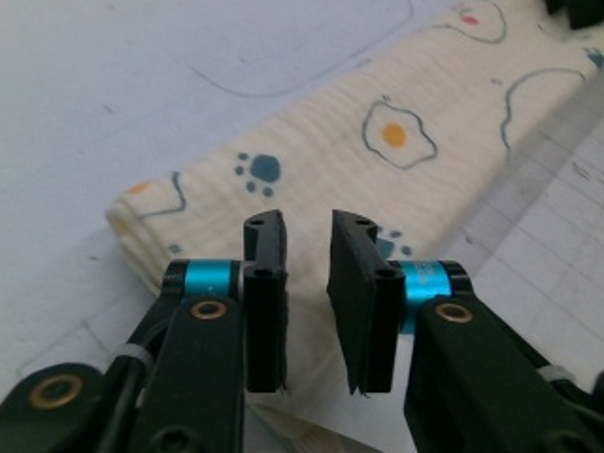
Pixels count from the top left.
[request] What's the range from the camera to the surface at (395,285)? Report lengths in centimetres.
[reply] 7.4 cm or so.
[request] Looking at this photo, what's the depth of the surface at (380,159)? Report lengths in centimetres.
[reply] 13.9 cm from the camera.
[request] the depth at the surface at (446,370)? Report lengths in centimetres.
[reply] I'd say 6.0 cm.
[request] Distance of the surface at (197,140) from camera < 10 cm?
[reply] No
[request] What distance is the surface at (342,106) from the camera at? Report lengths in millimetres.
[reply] The surface at (342,106) sits about 150 mm away.
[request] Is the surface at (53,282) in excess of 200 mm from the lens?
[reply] No
